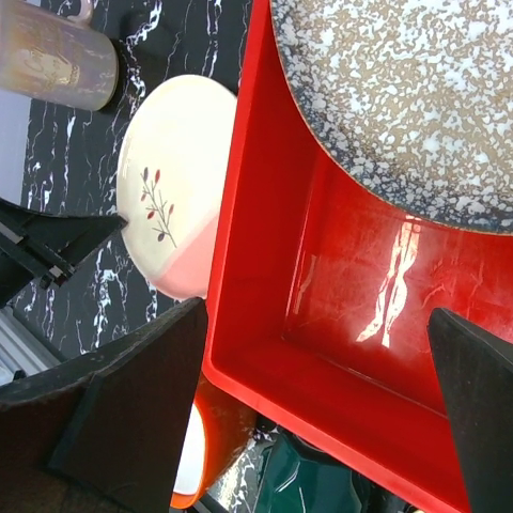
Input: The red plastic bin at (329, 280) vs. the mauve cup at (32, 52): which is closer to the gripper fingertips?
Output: red plastic bin
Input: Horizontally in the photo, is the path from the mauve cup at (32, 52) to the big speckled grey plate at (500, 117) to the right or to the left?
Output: right
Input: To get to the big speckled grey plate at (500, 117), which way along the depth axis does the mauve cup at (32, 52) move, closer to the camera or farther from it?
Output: closer
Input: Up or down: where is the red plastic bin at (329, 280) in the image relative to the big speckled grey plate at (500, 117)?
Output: down
